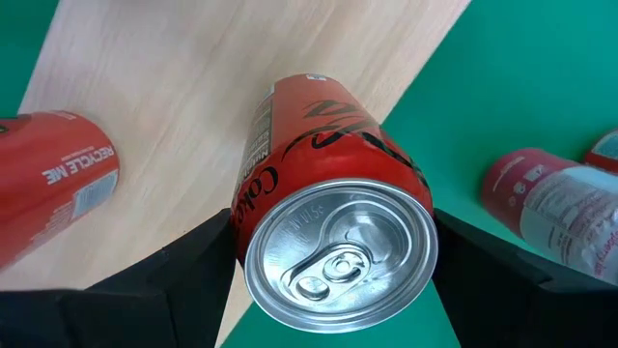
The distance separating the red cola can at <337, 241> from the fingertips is 1.9 cm.
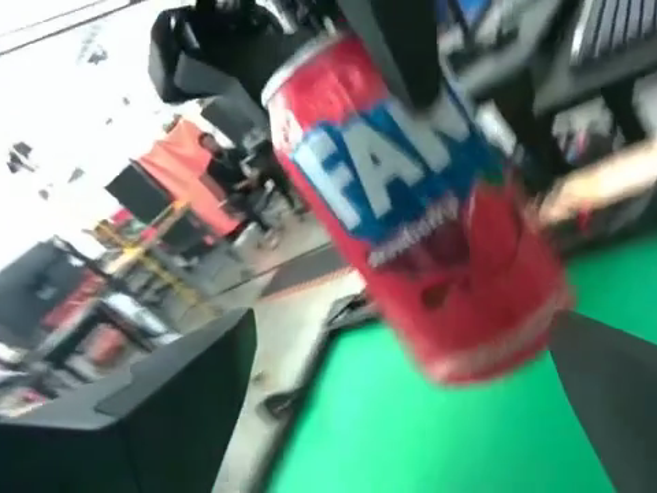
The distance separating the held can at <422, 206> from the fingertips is 4.0 cm.
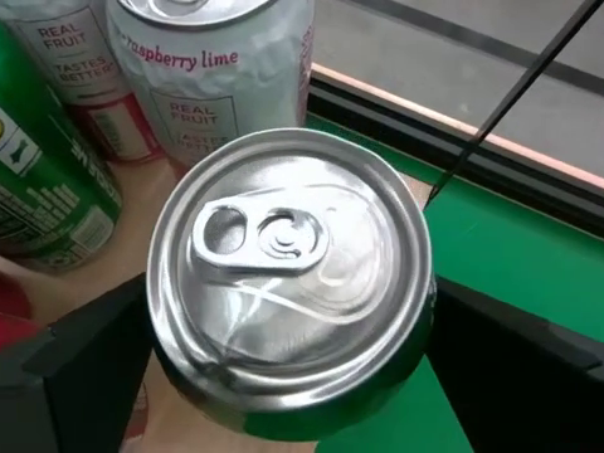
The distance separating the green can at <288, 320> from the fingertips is 3.2 cm.
